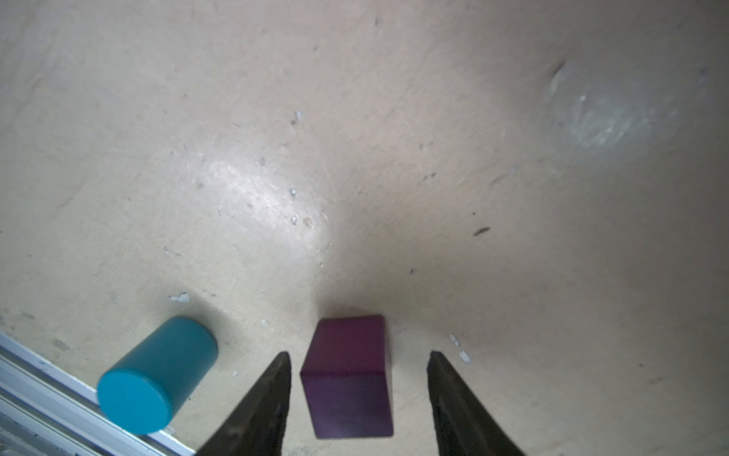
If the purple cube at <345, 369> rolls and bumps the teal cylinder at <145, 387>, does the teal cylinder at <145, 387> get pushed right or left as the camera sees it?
left
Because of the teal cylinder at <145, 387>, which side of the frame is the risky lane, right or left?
left
